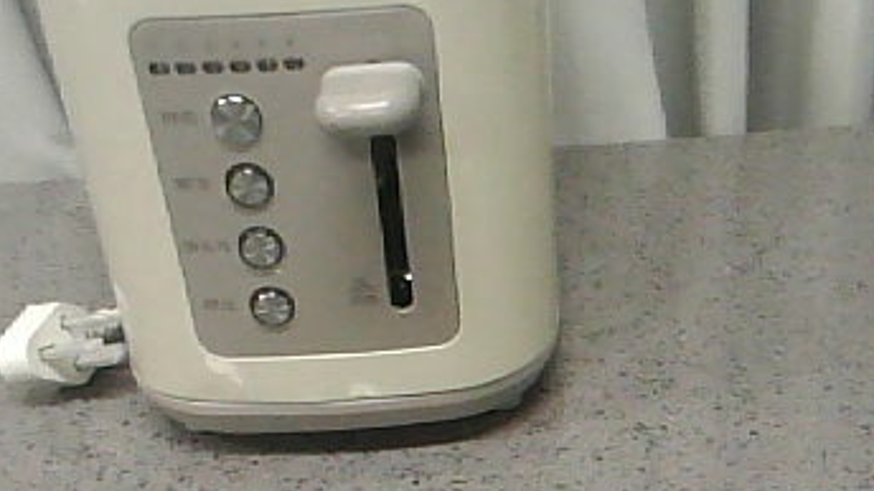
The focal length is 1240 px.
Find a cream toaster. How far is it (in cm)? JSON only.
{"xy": [293, 19], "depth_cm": 33.8}
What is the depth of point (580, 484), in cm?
40.9
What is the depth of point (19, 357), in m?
0.44
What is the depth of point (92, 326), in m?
0.46
